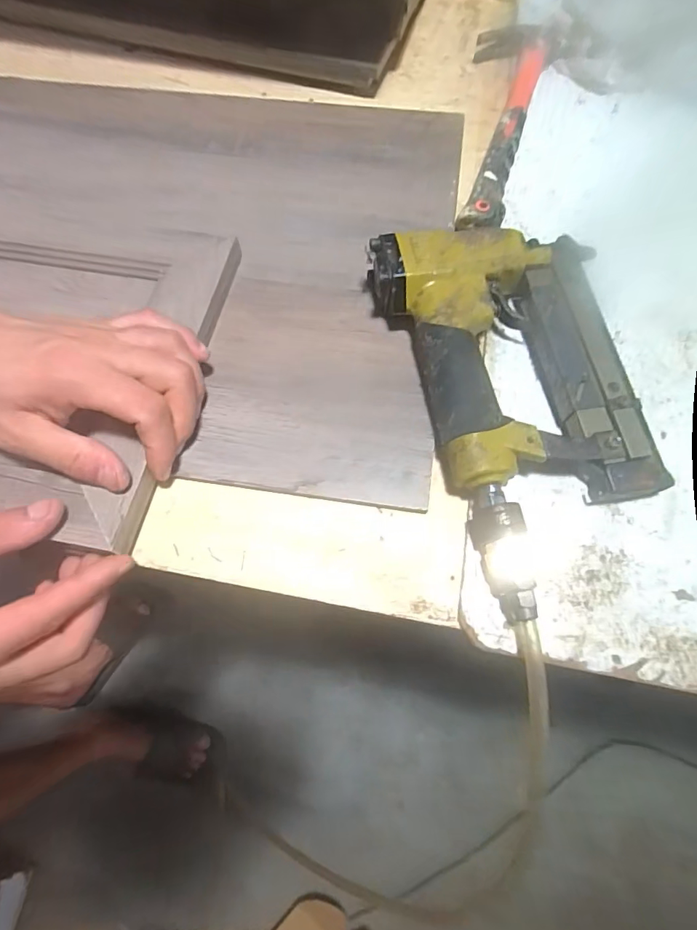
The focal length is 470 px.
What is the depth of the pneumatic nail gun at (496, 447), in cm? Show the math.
Opposite edges: (408, 231), (516, 536)
Actual size ≈ 19.5 cm
Size in pixels = √((516 - 408)² + (536 - 231)²) = 324 px
Depth = focal length × actual size / size in pixels = 470 × 19.5 / 324 = 28.3 cm
